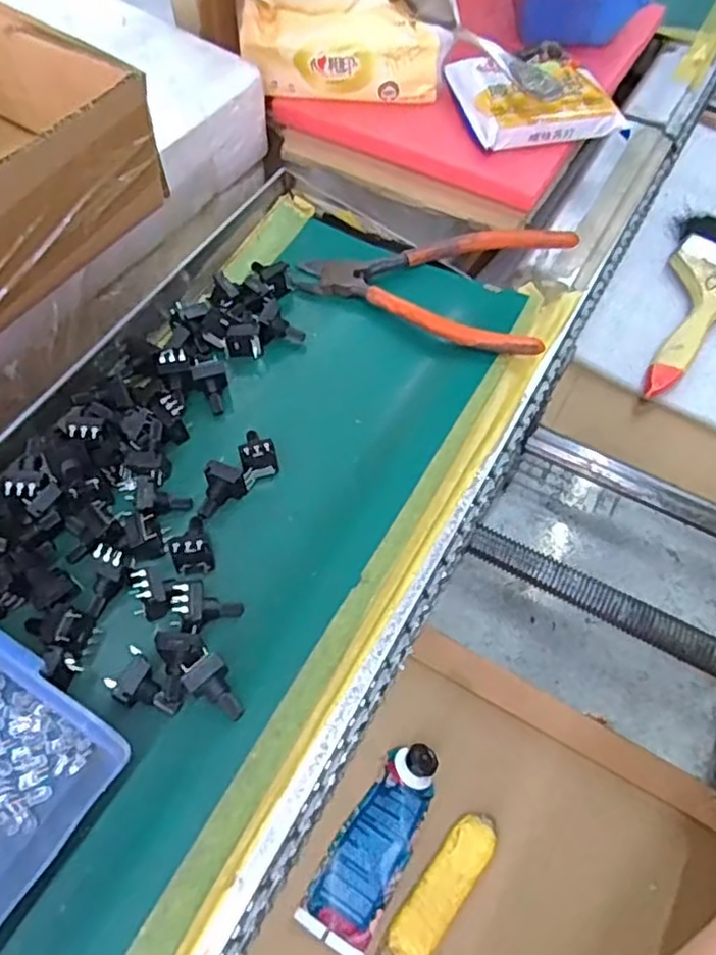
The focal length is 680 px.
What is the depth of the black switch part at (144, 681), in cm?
27.3
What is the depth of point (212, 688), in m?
0.264
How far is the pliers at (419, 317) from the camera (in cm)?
39.7
